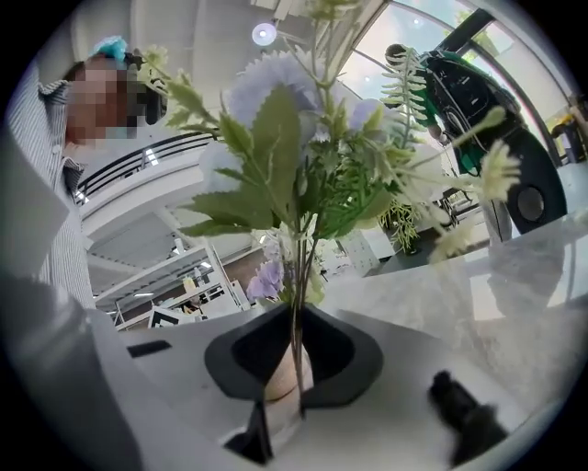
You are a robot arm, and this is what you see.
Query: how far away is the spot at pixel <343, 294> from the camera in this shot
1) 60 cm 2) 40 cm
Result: 1)
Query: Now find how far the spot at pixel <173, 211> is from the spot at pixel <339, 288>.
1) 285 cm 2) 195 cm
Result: 1)
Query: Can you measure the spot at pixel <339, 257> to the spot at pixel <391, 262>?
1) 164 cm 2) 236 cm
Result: 2)
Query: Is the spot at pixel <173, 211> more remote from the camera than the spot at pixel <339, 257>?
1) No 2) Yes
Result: 1)
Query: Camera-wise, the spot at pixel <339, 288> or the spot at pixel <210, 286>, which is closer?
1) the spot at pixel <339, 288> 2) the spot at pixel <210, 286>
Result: 1)
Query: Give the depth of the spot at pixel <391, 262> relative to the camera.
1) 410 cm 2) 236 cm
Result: 2)
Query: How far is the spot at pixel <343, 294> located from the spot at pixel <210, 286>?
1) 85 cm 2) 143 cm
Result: 2)
